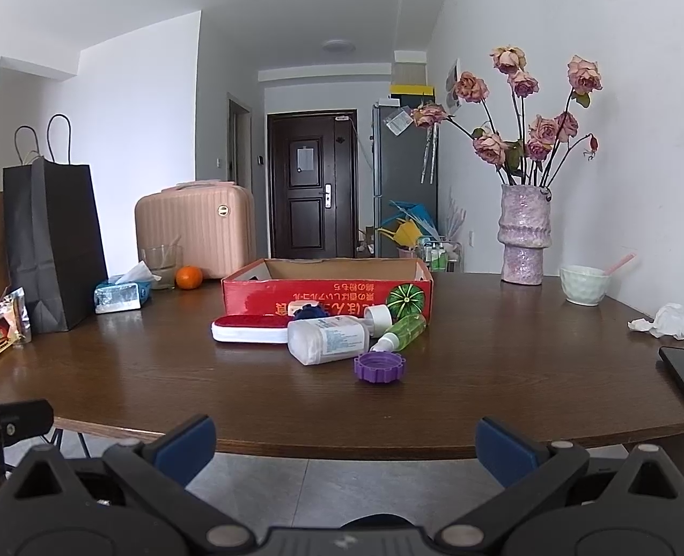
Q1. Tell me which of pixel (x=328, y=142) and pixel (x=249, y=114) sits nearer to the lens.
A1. pixel (x=249, y=114)

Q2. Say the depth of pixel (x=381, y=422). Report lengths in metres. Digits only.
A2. 0.33

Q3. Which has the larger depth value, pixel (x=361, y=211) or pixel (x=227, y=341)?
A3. pixel (x=361, y=211)

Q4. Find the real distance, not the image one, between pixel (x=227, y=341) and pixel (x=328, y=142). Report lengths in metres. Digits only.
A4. 4.83

